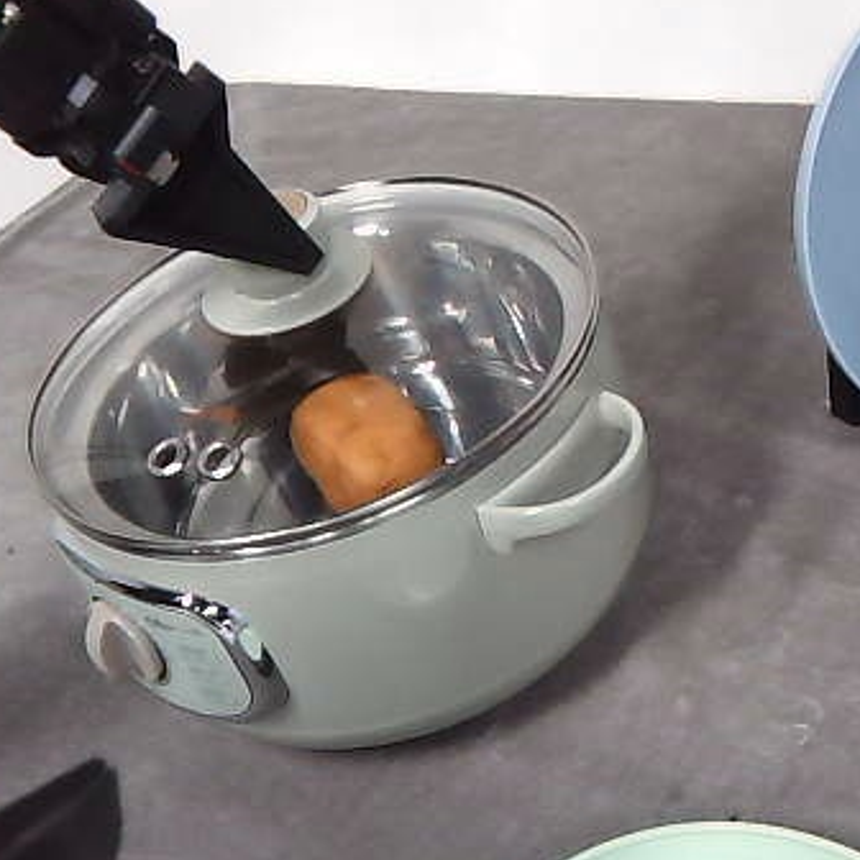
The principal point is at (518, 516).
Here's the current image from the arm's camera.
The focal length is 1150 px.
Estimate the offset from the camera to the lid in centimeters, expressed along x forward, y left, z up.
(55.6, 7.0, 7.8)
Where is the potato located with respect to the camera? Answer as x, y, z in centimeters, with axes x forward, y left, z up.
(48.6, 6.5, 3.1)
